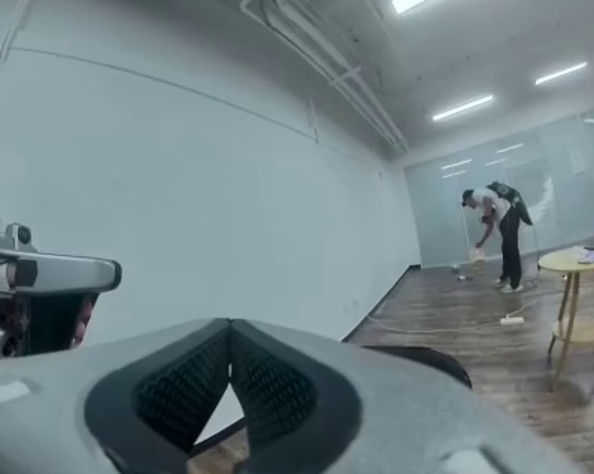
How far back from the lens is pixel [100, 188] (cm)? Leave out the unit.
67.5
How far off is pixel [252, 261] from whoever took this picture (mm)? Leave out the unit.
1361
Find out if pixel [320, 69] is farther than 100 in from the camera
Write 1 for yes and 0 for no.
0
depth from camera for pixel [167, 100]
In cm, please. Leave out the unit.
93.8
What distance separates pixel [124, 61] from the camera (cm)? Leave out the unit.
71.5
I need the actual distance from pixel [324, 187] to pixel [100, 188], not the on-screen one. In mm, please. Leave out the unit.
1934
